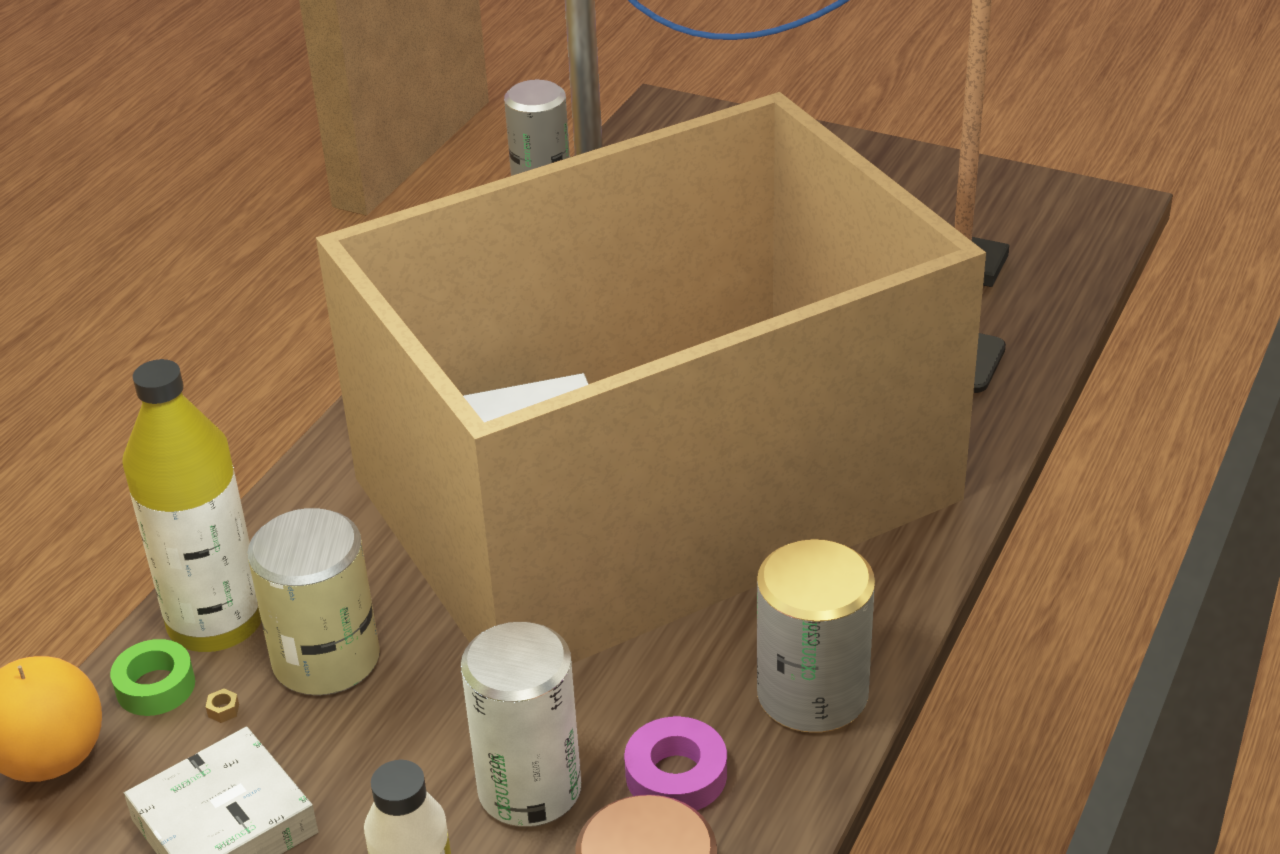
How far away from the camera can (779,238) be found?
1.546 m

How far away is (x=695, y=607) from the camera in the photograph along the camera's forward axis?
136.3 cm

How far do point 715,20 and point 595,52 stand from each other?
221.3 centimetres

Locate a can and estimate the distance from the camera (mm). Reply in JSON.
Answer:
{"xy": [522, 723], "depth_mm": 1158}

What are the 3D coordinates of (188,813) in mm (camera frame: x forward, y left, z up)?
(1204, 279, -239)

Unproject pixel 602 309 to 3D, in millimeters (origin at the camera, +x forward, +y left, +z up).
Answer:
(1507, 29, 91)

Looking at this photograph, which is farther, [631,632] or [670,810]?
[631,632]

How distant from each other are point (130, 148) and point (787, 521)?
8.170 feet

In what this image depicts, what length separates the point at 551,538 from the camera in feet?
4.115

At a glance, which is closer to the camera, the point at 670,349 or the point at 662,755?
the point at 662,755

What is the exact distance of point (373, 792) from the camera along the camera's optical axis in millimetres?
1089

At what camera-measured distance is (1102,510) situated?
269.0cm

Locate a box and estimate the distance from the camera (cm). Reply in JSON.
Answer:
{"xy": [223, 803], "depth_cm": 120.9}

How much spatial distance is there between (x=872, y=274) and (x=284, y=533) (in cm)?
46.9

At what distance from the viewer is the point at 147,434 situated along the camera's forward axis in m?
1.253

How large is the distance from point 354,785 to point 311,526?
17.1 cm

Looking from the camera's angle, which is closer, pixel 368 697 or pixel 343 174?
pixel 368 697

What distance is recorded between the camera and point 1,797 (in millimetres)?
1256

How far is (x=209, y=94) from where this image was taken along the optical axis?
12.144ft
